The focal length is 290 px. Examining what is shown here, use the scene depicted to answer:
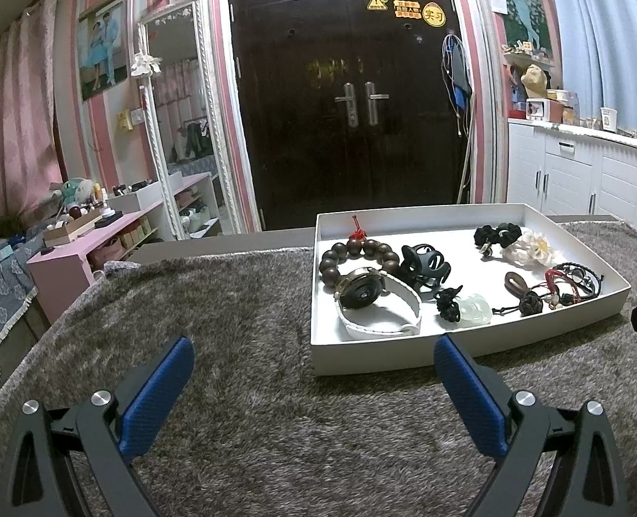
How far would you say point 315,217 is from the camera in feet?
6.279

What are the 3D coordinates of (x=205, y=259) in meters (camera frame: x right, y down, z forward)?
(-0.155, 0.001, 0.381)

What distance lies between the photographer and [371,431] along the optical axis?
155mm

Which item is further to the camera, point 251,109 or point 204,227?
point 204,227

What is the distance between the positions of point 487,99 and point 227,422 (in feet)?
6.228

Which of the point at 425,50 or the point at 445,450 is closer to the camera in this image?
the point at 445,450

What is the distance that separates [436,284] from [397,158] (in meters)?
1.636

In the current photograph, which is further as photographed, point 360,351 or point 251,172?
point 251,172

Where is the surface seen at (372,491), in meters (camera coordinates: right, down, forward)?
(0.030, 0.125, 0.118)

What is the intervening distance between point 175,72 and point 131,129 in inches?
16.31

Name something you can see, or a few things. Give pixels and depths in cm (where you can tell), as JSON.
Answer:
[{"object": "grey shaggy cover", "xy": [217, 313], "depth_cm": 27.5}, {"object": "dark double door", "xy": [350, 95], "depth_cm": 155.5}, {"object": "wooden bead bracelet", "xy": [340, 256]}, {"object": "standing mirror", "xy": [180, 119]}, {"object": "white tray", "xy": [373, 356], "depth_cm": 18.6}, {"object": "pale jade pendant", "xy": [473, 309], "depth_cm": 22.5}]

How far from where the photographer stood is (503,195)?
148.6 centimetres

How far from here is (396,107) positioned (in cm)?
157.3

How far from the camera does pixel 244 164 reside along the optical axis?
1.674 m

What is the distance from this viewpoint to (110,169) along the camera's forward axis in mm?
1426

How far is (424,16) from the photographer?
50.32 inches

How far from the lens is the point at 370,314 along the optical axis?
0.253 m

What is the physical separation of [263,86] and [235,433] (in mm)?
1819
